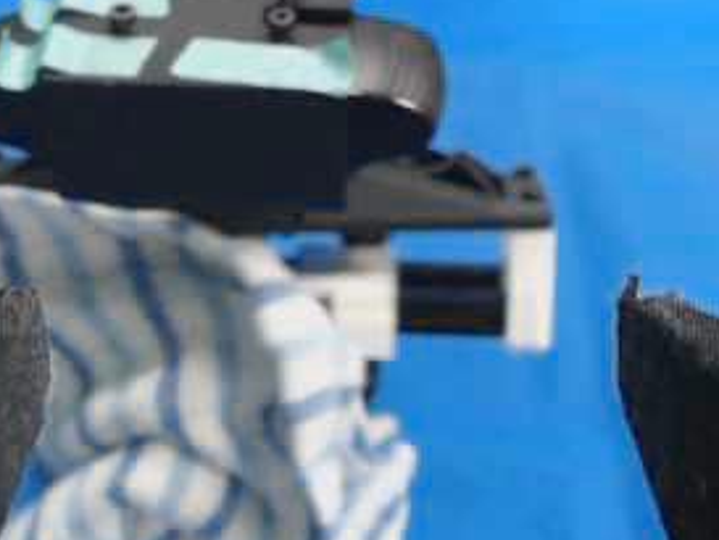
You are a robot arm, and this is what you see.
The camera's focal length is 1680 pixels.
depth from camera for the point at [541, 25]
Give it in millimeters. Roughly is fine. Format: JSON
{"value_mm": 626}
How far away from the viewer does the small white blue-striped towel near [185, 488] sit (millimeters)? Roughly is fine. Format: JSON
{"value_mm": 355}
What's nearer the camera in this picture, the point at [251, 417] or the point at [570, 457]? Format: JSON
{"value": "point at [251, 417]"}
